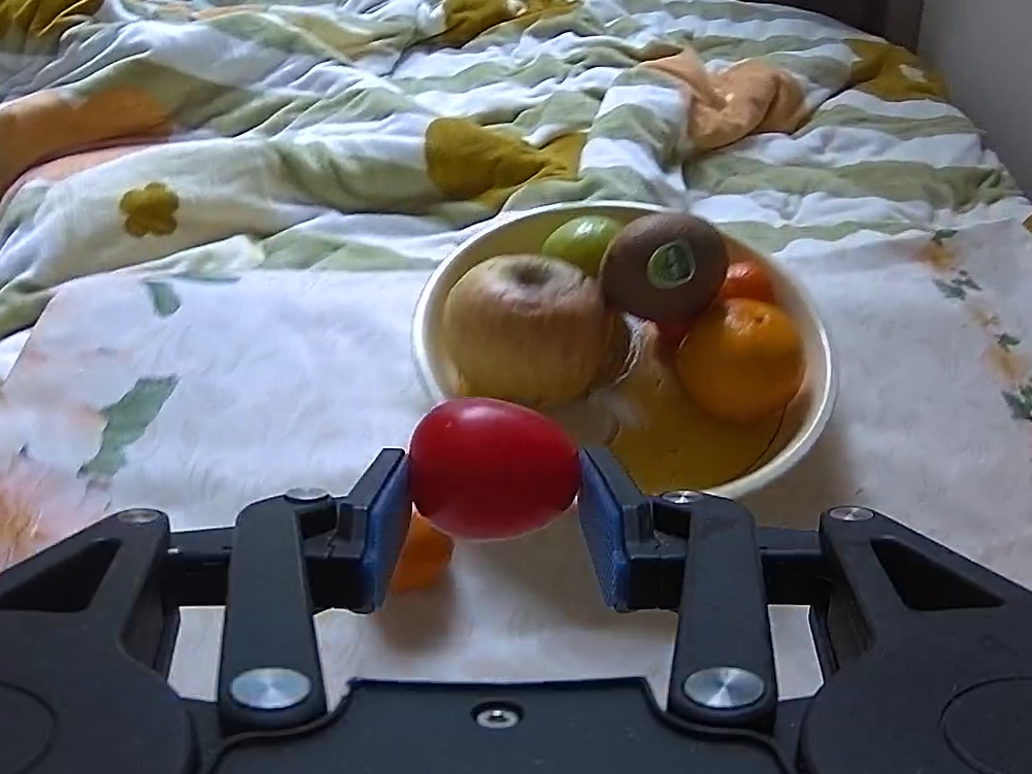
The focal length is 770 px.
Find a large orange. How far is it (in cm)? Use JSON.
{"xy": [740, 361], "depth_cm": 31.3}
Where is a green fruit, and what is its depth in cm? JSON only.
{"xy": [579, 239], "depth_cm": 36.2}
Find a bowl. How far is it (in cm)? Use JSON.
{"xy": [523, 230], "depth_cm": 40.4}
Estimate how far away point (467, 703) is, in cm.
6.2
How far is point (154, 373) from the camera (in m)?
0.362
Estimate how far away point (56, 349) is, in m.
0.370
